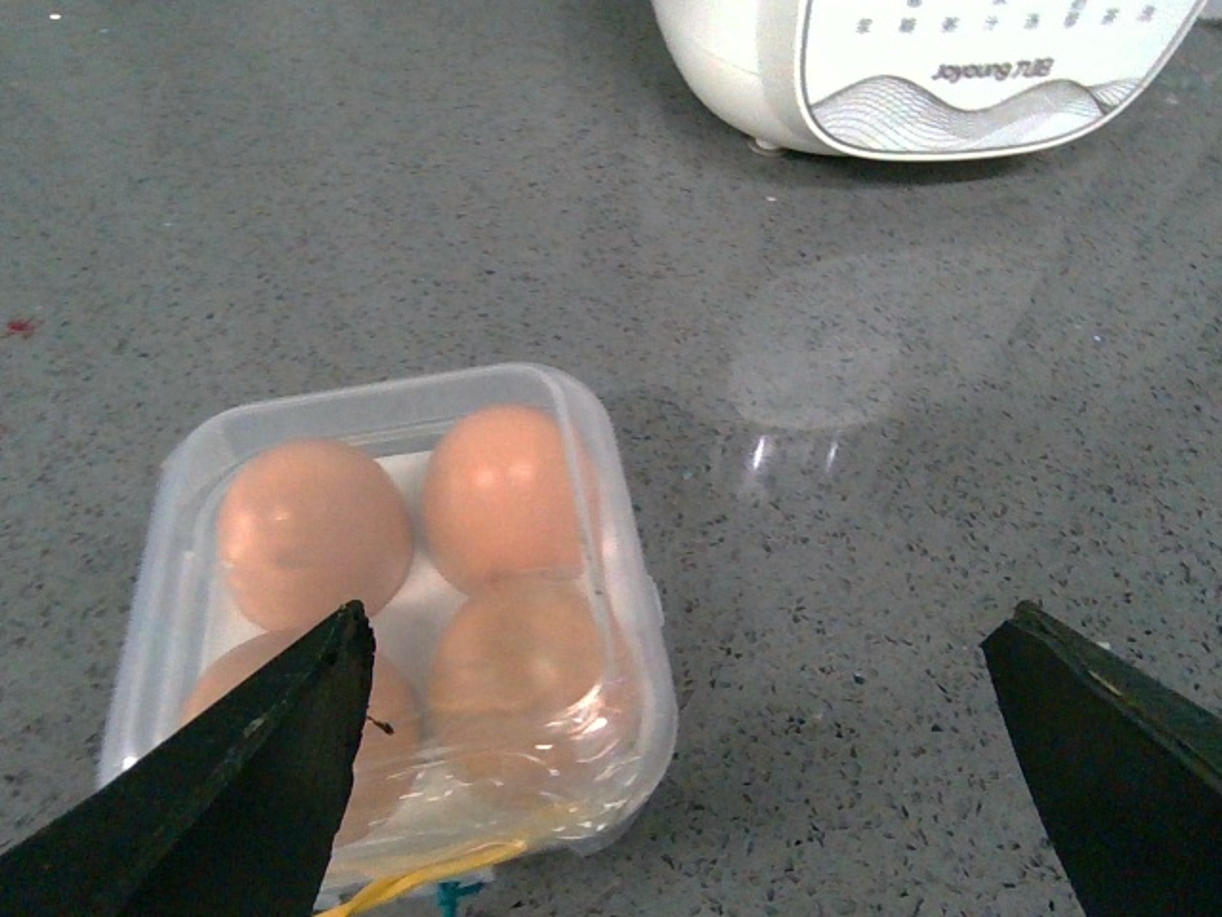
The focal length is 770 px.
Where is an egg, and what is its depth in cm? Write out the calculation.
Location: (312, 524)
Endpoints: (217, 547), (408, 516)
Size in the image = sqrt((408 - 217)**2 + (547 - 516)**2) = 193 px
Real size ~ 3.7 cm
Depth = focal length * real size / size in the image = 770 * 3.7 / 193 = 14.8 cm
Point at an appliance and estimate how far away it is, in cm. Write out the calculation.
Location: (863, 77)
Endpoints: (686, 80), (1150, 80)
Size in the image = 1150 - 686 = 464 px
Real size ~ 17.8 cm
Depth = focal length * real size / size in the image = 770 * 17.8 / 464 = 29.5 cm
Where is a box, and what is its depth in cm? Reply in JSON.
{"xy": [455, 812], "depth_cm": 13.0}
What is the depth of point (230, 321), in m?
0.266
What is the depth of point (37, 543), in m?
0.210
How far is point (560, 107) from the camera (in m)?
0.363
